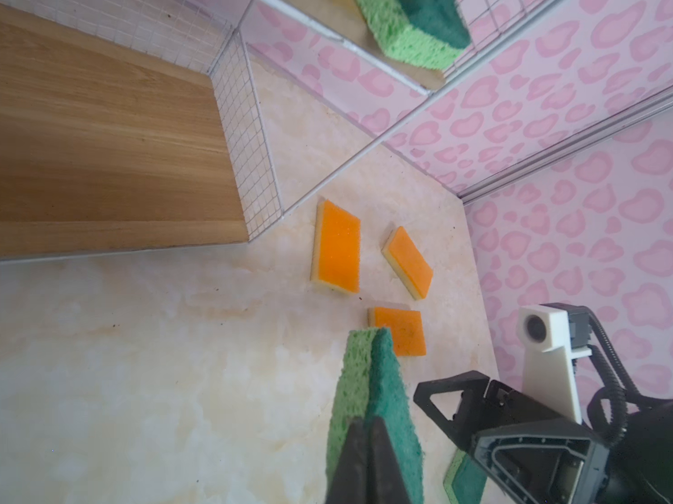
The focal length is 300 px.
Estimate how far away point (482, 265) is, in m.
0.868
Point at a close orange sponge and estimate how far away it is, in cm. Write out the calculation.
Location: (413, 269)
Endpoints: (390, 236), (427, 291)
Size in pixels = √((427 - 390)² + (291 - 236)²) = 66 px
True size ≈ 12.1 cm
Depth = focal length × true size / size in pixels = 300 × 12.1 / 66 = 55.0 cm
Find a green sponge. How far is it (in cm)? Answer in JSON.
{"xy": [416, 24], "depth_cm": 12.1}
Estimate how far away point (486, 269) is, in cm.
85.9
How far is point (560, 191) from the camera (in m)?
0.756
